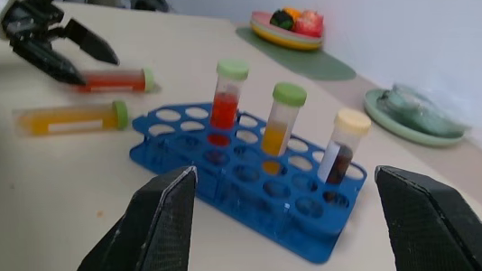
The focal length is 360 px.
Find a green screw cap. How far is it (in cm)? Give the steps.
Location: (119, 107)
Edge pixels: (118, 101), (125, 128)
Apparent span = √((125 − 118)² + (128 − 101)²) = 28 px
Real span ≈ 3.3 cm
Distance from the camera = focal length × real span / apparent span = 360 × 3.3 / 28 = 42.4 cm
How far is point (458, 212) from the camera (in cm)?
7.1
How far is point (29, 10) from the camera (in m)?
0.406
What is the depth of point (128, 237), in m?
0.066
